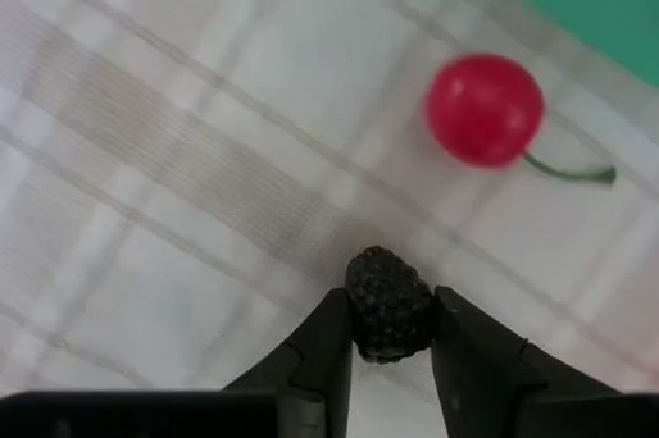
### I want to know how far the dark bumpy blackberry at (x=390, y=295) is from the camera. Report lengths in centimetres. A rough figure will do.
10 centimetres

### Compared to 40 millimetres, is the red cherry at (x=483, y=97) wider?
No

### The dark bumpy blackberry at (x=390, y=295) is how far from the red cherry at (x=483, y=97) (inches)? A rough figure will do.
2 inches

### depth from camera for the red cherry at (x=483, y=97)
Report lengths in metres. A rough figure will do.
0.09 metres

